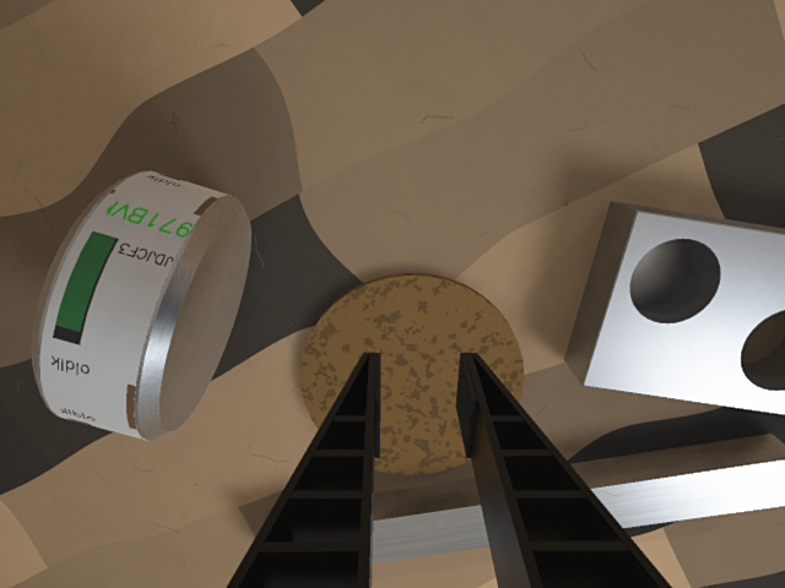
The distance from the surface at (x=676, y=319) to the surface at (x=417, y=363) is 104 mm.
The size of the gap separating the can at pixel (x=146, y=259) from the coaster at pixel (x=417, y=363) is 31 mm.
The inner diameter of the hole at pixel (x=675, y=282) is 33 mm.
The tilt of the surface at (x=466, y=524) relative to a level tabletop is 0 deg.
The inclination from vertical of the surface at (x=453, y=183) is 90 deg.
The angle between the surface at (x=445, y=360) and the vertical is 90 deg.
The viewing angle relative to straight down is 19 deg.
